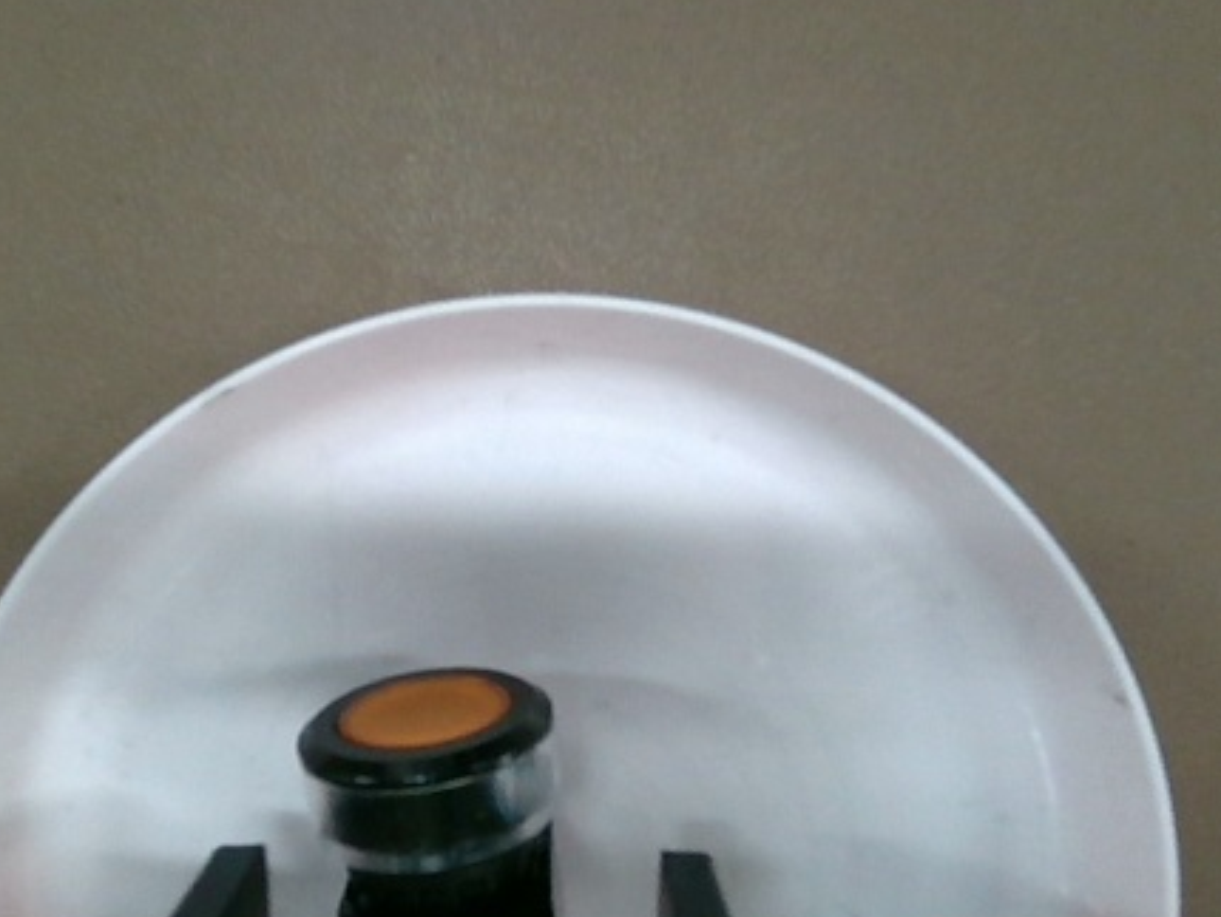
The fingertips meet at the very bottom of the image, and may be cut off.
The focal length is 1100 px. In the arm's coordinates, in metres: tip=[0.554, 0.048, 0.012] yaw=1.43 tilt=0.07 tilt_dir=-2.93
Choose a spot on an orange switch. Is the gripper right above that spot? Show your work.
Orange switch: at (444, 804)
Where the gripper would land: (468, 909)
Error right in the picture ~ -0.001 m
Error up in the picture ~ 0.025 m
Picture right, in the arm's axes = (cos(yaw), sin(yaw)) = (cos(1.43), sin(1.43)) = (0.140, 0.990)
Picture up, in the arm's axes = (-sin(yaw), cos(yaw)) = (-0.990, 0.140)
Move = error right * picture right + error up * picture up = -0.001 * (0.140, 0.990) + 0.025 * (-0.990, 0.140) = (-0.025, 0.003) m
New position = tip + move = (0.554, 0.048) + (-0.025, 0.003) = (0.529, 0.051) m
Distance to move = sqrt((-0.025)**2 + 0.003**2) = 0.025 m
Lined up (within 0.02 m)? 0.025 >= 0.02, so no
